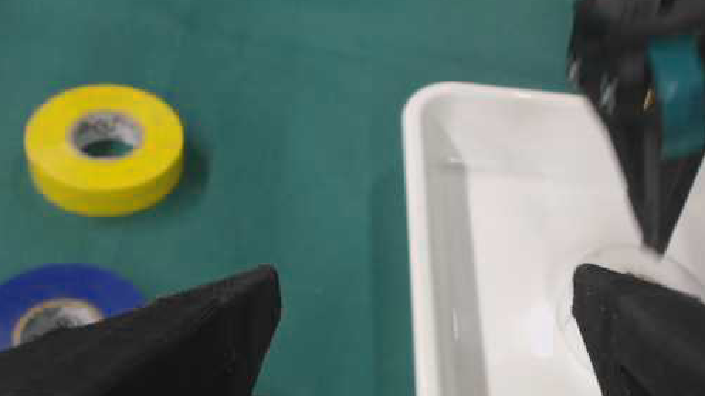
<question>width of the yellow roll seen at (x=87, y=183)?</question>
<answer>7.1 cm</answer>
